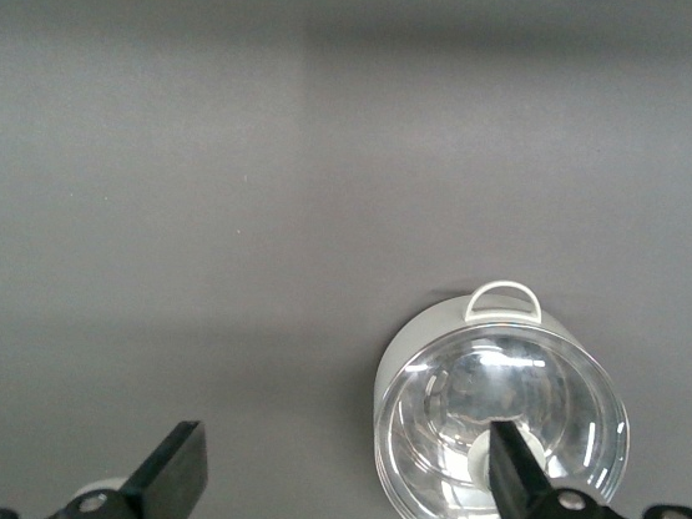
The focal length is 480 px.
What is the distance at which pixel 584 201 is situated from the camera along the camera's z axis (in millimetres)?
538

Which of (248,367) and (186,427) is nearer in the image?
(186,427)

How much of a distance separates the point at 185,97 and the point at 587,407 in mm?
554

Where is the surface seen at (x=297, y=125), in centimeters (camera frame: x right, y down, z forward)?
(-5.5, -15.2, 55.5)

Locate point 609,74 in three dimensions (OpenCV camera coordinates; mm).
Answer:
(291, -205, 520)

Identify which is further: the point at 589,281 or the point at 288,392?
the point at 288,392

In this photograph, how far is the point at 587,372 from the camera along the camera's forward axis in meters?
0.441

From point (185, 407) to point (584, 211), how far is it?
537 millimetres

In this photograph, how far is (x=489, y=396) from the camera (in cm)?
55.5

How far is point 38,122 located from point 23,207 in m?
0.102

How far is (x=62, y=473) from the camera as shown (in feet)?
2.083

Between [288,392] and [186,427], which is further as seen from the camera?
[288,392]

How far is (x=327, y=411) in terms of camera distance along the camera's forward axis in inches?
23.44

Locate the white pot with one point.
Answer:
(451,391)

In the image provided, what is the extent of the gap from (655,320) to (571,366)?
0.172 metres

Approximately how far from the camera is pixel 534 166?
53.8 cm

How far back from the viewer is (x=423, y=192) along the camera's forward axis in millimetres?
552

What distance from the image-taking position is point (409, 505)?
0.465m
